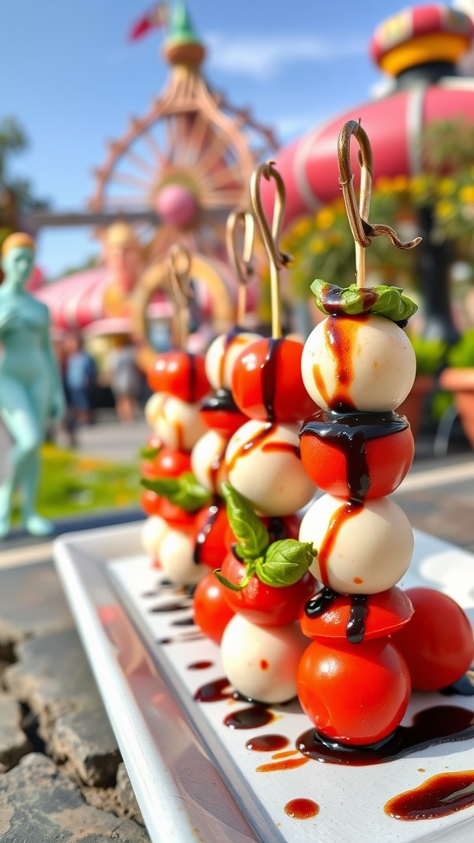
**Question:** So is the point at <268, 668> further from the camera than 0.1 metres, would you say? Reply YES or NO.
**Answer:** YES

